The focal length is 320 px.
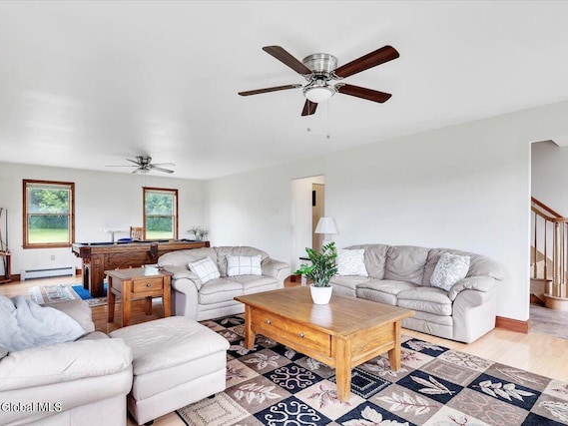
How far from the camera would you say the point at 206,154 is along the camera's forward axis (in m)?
5.94

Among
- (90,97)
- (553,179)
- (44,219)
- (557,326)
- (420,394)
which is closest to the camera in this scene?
(420,394)

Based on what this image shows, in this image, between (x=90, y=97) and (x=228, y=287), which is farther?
(x=228, y=287)

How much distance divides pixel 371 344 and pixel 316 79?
2056mm

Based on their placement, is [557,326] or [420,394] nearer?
[420,394]

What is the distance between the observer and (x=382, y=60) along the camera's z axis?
1951 mm

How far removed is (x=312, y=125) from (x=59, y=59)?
8.99 ft

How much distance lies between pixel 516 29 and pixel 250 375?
311cm

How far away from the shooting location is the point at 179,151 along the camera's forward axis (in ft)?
18.6

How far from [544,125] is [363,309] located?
2855 millimetres

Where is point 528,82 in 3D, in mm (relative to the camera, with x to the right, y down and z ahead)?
(2199, -1177, 2918)

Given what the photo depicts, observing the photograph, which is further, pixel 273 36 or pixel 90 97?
pixel 90 97

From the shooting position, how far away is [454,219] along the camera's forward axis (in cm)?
417

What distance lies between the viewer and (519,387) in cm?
244

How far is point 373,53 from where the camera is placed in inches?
74.1

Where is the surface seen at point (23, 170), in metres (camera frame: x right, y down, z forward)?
(-5.71, -0.94, 6.98)

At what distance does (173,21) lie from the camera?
78.2 inches

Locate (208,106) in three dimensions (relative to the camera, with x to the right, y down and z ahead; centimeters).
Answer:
(-82, -115, 346)

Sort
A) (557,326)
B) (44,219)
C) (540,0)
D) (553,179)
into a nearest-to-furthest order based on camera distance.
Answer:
(540,0), (557,326), (553,179), (44,219)

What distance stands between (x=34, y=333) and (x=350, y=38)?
2.71 m

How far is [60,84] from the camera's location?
9.38 feet

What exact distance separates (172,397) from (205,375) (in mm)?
230

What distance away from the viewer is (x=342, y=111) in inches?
144
